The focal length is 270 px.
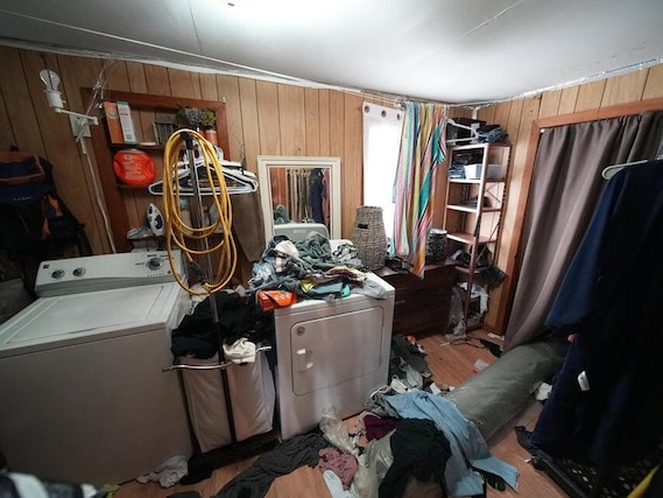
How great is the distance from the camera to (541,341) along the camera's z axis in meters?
2.15

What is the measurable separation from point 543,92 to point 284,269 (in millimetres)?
2469

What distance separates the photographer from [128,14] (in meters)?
1.27

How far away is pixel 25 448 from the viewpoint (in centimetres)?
128

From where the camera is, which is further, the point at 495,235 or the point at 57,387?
the point at 495,235

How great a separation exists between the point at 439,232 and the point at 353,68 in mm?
1593

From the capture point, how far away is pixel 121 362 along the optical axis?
4.30 feet

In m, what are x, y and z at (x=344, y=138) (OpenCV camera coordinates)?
(0.12, -0.95, 2.30)

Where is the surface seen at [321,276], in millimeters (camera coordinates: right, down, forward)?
(-54, 170, 1646)

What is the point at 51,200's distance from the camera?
172 cm

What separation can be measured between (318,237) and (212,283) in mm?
906

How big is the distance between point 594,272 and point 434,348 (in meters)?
1.80

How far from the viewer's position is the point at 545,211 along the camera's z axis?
2.08 meters

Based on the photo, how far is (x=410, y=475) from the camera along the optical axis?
46.0 inches

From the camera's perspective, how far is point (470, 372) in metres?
2.18

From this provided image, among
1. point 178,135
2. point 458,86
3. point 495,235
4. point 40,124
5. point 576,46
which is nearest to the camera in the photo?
point 178,135

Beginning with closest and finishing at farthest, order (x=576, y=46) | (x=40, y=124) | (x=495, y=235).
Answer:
(x=576, y=46)
(x=40, y=124)
(x=495, y=235)

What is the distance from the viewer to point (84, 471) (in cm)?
140

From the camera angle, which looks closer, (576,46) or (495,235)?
(576,46)

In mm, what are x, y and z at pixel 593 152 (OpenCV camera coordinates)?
(1831, -673, 1754)

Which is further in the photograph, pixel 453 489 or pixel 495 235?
pixel 495 235

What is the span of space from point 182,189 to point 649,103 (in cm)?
282

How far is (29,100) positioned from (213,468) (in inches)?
91.8
